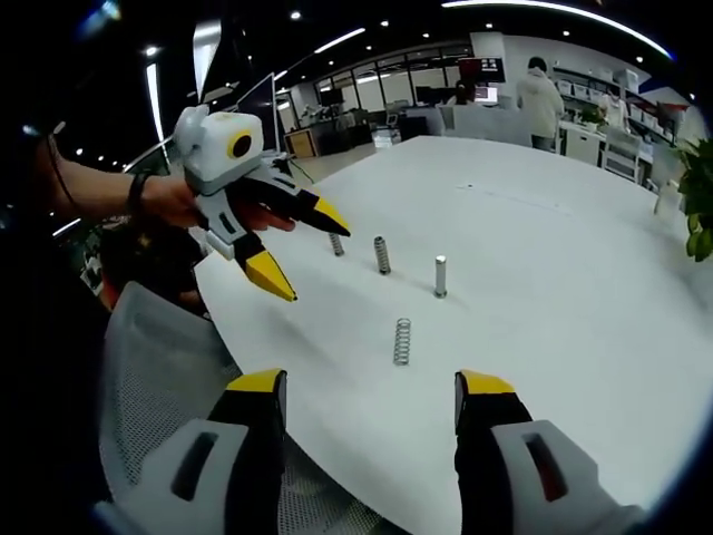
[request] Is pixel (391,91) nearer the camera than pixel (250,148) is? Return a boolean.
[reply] False
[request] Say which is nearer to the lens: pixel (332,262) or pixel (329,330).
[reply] Pixel (329,330)
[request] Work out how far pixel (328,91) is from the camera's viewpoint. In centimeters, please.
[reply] Roughly 398.5 cm
